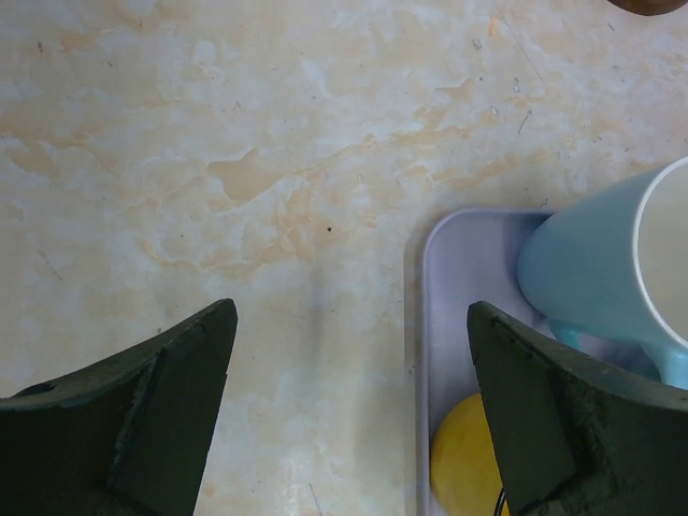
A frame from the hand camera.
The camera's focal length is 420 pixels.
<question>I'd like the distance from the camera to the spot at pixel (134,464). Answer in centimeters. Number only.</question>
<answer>8.2</answer>
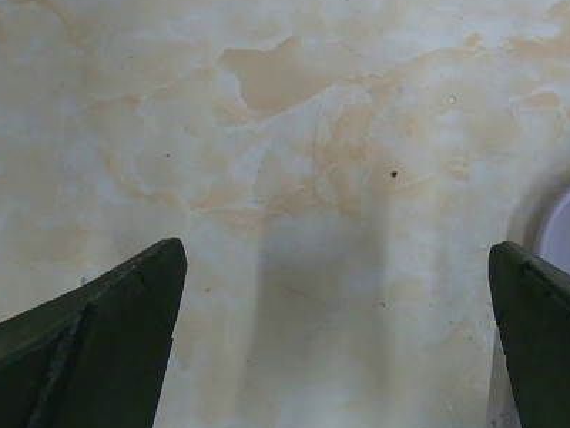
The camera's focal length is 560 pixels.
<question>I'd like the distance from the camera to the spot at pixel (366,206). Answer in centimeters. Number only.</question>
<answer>20.4</answer>
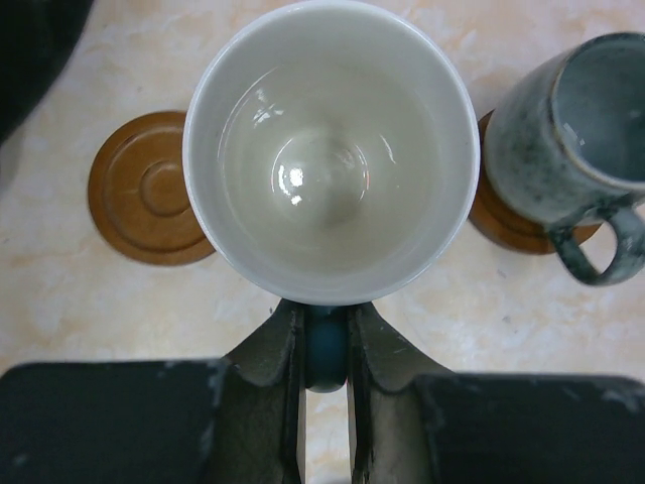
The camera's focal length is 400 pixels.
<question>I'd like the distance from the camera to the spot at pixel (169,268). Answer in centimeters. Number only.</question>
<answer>27.3</answer>
